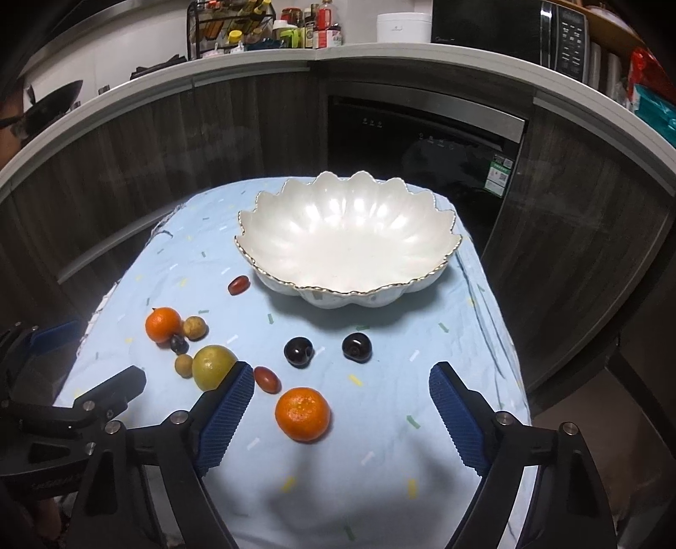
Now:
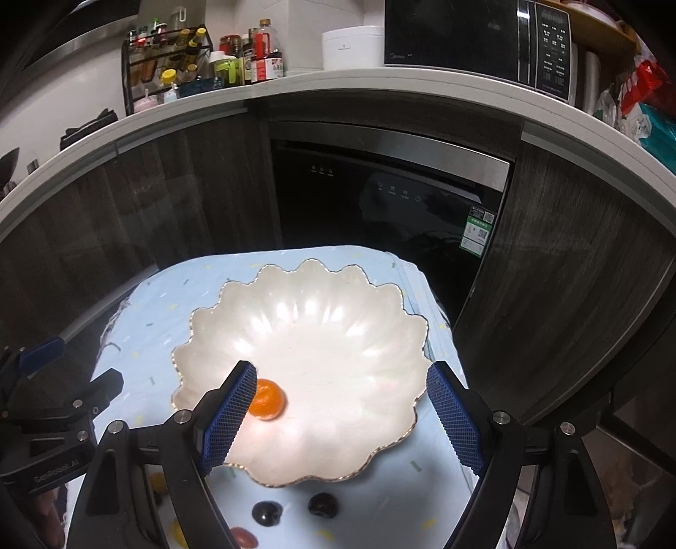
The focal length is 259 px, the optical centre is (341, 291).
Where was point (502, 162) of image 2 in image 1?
[519, 120]
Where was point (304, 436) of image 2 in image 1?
[348, 287]
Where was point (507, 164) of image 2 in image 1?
[523, 121]
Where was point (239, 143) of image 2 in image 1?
[299, 96]
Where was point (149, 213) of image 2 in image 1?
[212, 142]
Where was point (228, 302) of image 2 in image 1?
[290, 192]
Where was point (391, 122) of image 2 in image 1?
[433, 86]
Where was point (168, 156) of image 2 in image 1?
[237, 97]
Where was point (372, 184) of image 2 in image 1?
[414, 135]
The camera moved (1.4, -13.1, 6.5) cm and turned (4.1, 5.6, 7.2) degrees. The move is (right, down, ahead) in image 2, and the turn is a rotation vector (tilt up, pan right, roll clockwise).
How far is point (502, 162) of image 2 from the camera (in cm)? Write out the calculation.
Same point in image 1: (519, 120)
Lens distortion: too large to triangulate
Estimated depth ~ 28.0 cm
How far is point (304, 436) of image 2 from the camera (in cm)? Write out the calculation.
Same point in image 1: (348, 287)
Lens distortion: too large to triangulate
Estimated depth ~ 23.6 cm
